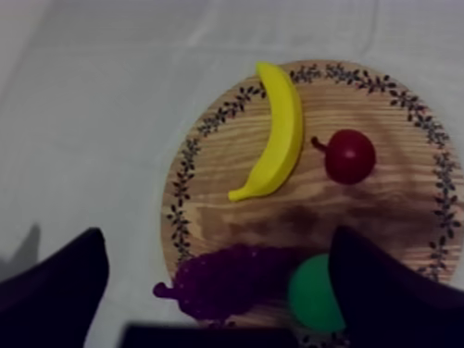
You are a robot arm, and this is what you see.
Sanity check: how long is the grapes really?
I'd guess 0.122 m.

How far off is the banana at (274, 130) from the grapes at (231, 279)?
About 0.143 m apart.

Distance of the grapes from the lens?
Estimated at 0.315 m.

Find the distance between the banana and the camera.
Approximately 0.337 m.

